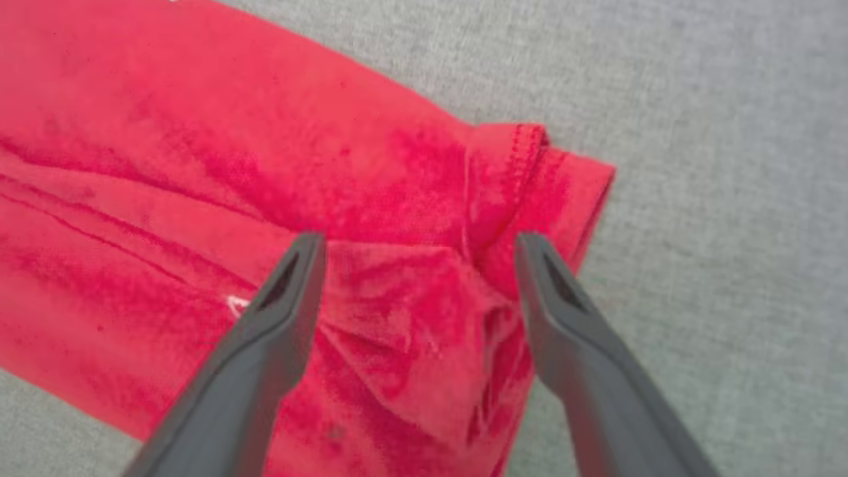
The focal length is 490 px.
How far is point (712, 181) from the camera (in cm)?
13.7
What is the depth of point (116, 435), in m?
0.151
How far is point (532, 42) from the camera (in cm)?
15.2
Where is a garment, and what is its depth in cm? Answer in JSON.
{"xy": [74, 147], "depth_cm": 16.3}
